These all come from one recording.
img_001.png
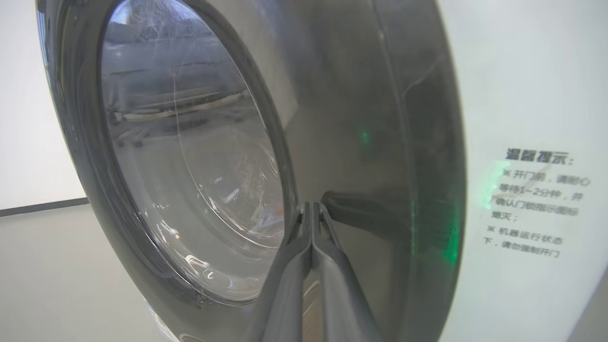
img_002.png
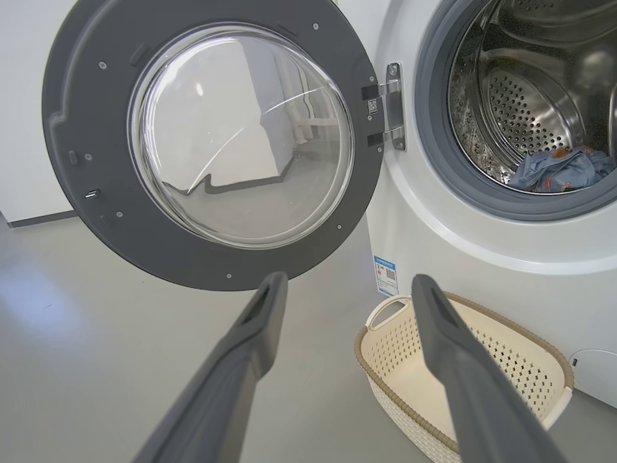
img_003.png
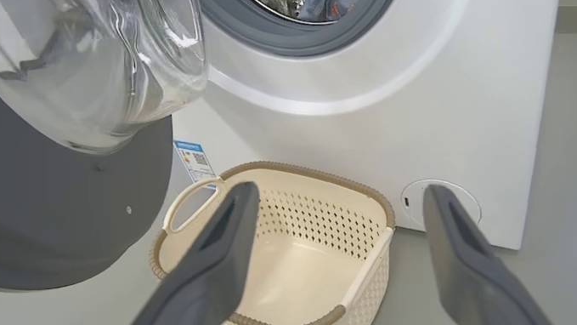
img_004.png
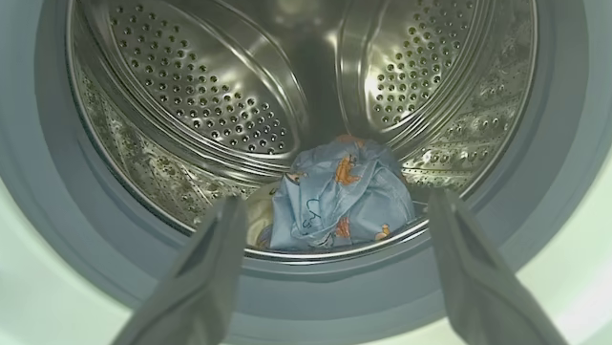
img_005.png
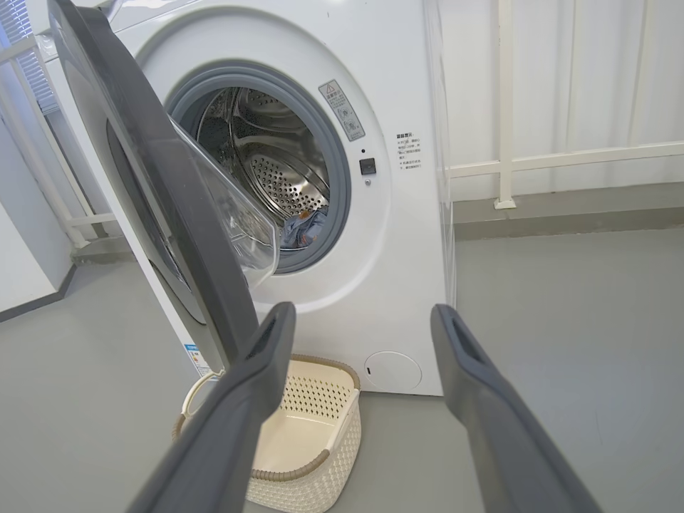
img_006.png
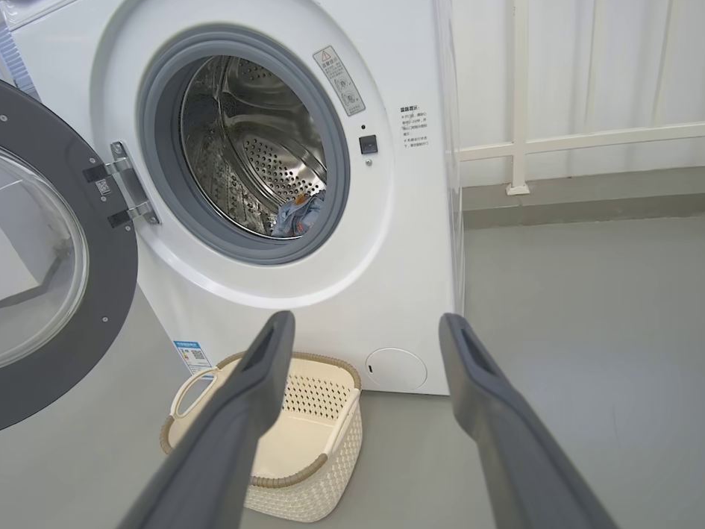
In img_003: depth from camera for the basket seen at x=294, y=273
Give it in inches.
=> 23.8 in
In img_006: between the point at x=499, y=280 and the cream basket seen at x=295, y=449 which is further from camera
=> The point at x=499, y=280
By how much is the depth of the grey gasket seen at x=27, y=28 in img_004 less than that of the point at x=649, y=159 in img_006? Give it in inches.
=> 36.6 in
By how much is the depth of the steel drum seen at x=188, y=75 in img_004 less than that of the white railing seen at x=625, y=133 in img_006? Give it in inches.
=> 20.9 in
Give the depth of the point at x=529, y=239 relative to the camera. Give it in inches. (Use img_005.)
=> 44.8 in
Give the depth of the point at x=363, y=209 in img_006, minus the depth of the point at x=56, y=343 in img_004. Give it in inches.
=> 8.5 in
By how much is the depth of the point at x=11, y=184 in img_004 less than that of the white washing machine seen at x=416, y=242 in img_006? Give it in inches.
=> 10.1 in
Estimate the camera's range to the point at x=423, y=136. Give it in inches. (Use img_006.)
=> 16.4 in
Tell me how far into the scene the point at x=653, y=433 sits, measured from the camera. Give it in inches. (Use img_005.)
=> 19.4 in
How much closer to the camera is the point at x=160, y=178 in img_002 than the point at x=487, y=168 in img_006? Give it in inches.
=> 31.3 in
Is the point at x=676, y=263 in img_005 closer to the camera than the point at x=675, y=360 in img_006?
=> No
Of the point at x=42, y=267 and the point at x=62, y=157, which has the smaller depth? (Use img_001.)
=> The point at x=42, y=267
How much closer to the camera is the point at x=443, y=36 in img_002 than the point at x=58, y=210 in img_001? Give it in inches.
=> 31.5 in
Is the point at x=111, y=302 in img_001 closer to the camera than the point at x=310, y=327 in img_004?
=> No
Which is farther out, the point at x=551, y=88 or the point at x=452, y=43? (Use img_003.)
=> The point at x=551, y=88
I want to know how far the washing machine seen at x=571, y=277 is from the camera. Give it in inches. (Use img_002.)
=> 14.9 in
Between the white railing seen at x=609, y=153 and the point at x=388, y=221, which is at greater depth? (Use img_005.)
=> The white railing seen at x=609, y=153
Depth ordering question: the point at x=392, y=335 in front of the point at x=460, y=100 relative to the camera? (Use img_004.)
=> Yes
